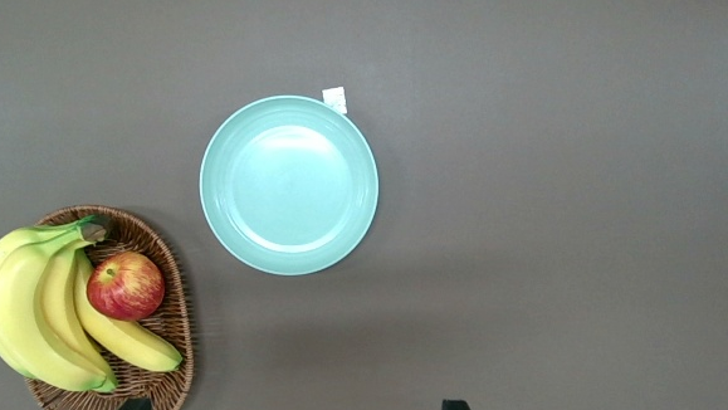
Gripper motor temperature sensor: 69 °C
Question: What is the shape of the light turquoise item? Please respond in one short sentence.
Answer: The light turquoise item is round.

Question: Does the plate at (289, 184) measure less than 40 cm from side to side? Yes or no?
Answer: yes

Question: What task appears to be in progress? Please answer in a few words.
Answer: Possibly moving fruit between containers

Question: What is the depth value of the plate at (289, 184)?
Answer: 55.6 cm

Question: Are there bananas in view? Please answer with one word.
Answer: Yes

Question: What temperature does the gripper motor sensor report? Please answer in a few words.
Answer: 69 °C

